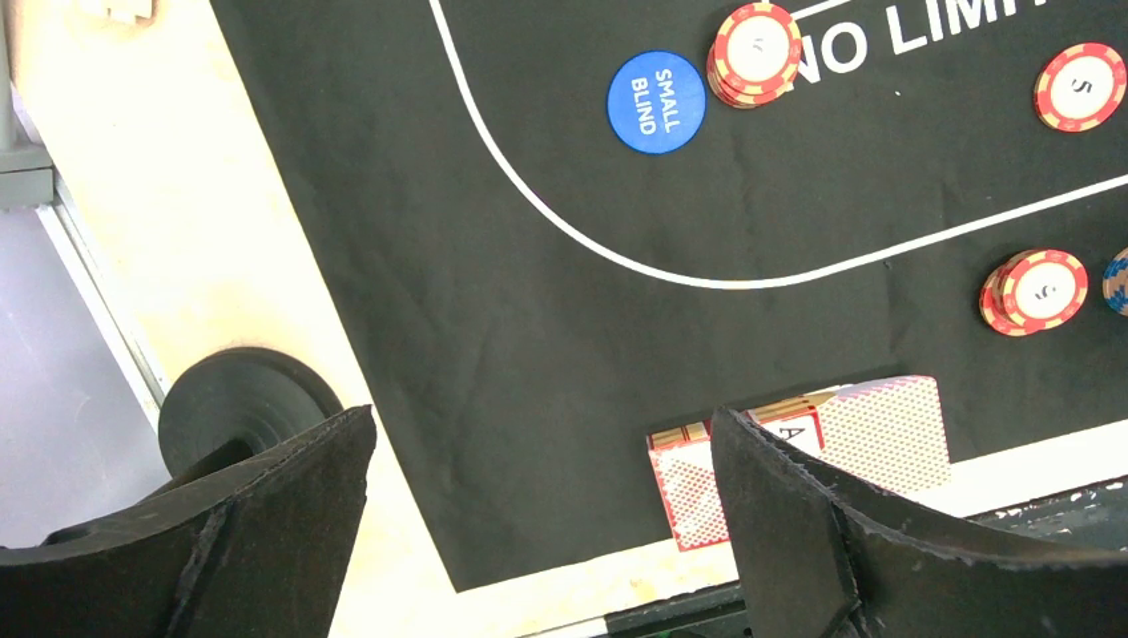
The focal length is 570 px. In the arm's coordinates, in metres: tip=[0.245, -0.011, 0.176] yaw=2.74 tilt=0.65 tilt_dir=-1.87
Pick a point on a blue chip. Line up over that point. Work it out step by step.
Blue chip: pixel (656, 93)
Spot straight below the gripper: (578, 309)
Error right in the picture ≈ 0.038 m
Error up in the picture ≈ 0.110 m
Picture right, in the arm's axes = (cos(yaw), sin(yaw)) = (cos(2.74), sin(2.74)) = (-0.920, 0.391)
Picture up, in the arm's axes = (-sin(yaw), cos(yaw)) = (-0.391, -0.920)
Move = error right * picture right + error up * picture up = 0.038 * (-0.920, 0.391) + 0.110 * (-0.391, -0.920) = (-0.078, -0.086) m
New position = tip + move = (0.245, -0.011) + (-0.078, -0.086) = (0.167, -0.097) m
Distance to move = sqrt((-0.078)^2 + (-0.086)^2) = 0.116 m
Lined up already (within 0.02 m)? 0.116 >= 0.02, so no
